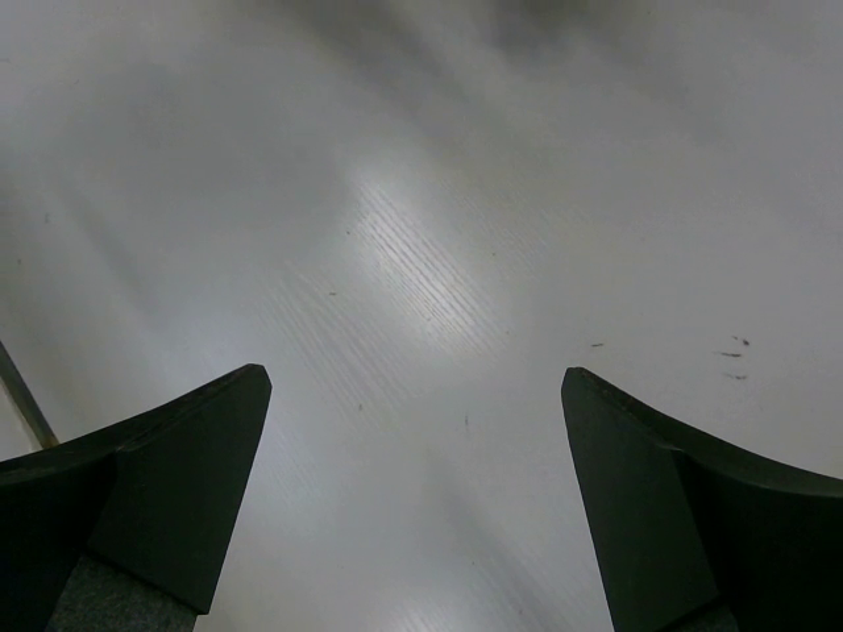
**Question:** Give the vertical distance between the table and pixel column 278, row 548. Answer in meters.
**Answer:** around 0.000 m

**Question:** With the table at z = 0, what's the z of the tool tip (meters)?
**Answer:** around 0.192 m

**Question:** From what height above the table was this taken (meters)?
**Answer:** around 0.340 m

